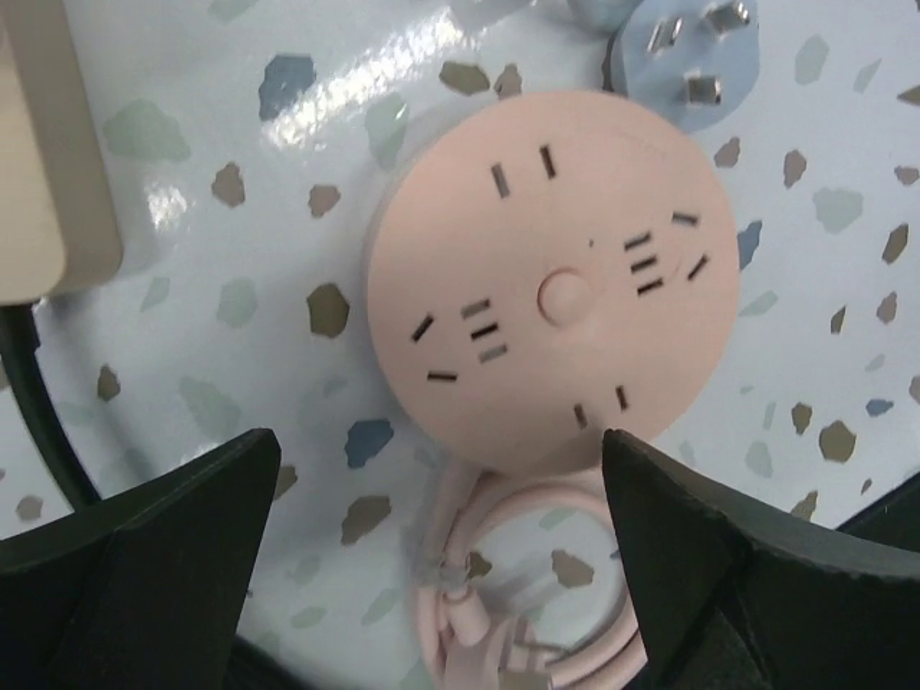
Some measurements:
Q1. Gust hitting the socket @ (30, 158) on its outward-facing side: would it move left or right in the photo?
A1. right

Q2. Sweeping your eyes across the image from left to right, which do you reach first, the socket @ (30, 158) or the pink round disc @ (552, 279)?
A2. the socket

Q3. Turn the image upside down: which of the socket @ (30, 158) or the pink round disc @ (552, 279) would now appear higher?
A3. the pink round disc

